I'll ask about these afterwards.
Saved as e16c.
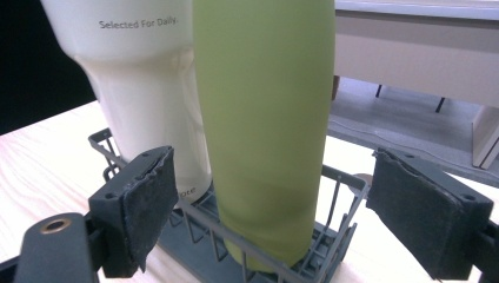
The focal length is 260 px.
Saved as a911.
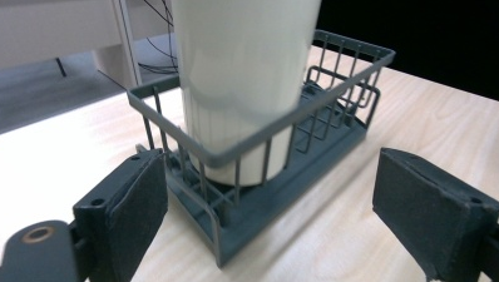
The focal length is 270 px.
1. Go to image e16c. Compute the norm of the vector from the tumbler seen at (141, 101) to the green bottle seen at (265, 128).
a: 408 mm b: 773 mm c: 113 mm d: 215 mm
c
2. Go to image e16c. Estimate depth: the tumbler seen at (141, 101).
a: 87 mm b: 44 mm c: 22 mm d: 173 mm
d
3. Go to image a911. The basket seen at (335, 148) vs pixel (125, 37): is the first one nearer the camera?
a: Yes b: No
a
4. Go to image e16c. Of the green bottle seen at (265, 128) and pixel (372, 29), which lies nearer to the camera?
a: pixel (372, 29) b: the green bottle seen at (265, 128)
b
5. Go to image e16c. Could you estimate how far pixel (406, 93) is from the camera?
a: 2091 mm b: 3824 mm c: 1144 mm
a
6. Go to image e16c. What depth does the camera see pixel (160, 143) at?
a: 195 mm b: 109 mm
a
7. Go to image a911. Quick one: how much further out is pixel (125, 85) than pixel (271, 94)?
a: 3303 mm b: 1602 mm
b
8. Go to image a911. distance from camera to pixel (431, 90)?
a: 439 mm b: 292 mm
a
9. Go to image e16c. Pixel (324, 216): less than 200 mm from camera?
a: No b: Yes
a
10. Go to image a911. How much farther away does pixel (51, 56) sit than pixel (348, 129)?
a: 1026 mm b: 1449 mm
a
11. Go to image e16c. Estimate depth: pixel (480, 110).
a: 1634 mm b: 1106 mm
a
